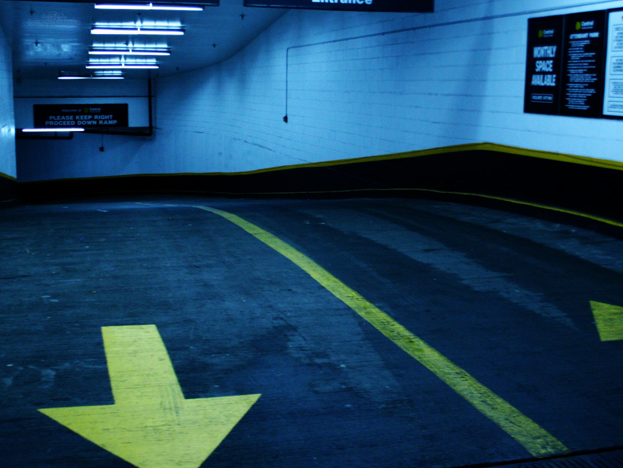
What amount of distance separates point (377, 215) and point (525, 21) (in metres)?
2.97

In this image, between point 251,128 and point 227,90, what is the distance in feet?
9.89

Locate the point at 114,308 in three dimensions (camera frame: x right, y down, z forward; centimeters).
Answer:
(-136, 51, 491)

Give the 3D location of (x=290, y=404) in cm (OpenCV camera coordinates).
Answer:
(-11, 84, 357)

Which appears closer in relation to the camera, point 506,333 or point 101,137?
point 506,333

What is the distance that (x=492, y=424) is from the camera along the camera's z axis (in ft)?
11.3

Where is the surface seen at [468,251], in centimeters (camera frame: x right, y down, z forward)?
(147, 16, 678)

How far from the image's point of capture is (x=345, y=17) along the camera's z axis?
13139 millimetres

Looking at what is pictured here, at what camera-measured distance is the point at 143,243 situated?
697cm

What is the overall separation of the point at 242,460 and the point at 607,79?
6.25 m

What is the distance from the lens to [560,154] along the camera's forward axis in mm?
8338

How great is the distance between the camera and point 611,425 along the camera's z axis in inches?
137

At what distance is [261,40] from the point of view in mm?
18419

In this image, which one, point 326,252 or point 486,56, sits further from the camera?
point 486,56

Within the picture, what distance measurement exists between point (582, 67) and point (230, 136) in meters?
15.1

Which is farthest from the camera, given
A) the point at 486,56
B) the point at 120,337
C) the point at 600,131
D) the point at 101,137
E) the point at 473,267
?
the point at 101,137

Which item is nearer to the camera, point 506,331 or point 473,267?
point 506,331

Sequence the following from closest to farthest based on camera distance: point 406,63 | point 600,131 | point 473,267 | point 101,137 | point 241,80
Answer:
point 473,267 < point 600,131 < point 406,63 < point 241,80 < point 101,137

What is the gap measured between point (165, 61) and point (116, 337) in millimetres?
21383

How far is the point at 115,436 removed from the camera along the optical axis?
3216 mm

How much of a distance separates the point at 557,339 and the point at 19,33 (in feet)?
57.0

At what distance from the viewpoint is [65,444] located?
10.2 ft

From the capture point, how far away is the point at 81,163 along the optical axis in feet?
106
